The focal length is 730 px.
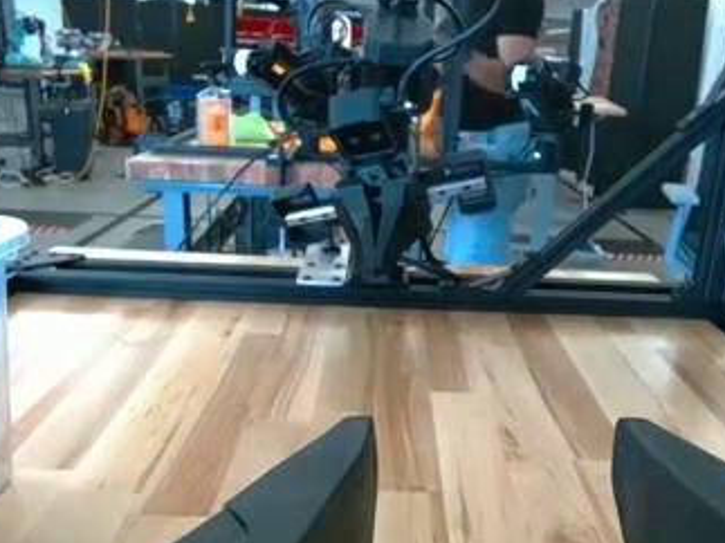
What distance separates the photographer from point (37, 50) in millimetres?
4832

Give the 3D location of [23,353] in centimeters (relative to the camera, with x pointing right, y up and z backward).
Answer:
(-27.4, -6.8, -61.9)

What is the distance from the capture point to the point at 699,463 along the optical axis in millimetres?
82

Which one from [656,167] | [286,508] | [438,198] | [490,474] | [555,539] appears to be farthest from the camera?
[656,167]

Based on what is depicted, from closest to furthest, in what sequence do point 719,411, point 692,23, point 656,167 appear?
point 719,411, point 656,167, point 692,23

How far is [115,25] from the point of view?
481.0 centimetres

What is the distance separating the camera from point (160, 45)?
482.5 centimetres

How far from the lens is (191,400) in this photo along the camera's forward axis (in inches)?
21.40

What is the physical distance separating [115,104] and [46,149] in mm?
515

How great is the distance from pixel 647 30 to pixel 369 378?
14.259 feet

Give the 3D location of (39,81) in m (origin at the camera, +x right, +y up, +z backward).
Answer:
(-1.960, 1.149, -4.771)

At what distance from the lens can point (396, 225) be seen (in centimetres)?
59.8

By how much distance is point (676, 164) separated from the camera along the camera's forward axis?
715mm

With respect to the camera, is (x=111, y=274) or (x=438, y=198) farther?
(x=111, y=274)

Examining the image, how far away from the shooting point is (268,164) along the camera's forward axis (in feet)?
6.008

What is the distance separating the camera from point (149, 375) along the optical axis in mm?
581

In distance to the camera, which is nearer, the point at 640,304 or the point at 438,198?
the point at 438,198

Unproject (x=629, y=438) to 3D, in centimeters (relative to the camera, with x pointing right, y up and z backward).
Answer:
(3.6, -2.2, -9.3)

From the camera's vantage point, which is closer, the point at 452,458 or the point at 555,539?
the point at 555,539

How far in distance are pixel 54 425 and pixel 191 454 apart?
10.3cm

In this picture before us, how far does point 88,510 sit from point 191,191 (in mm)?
1426

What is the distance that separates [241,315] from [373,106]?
0.252 metres

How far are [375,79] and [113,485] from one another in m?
0.376
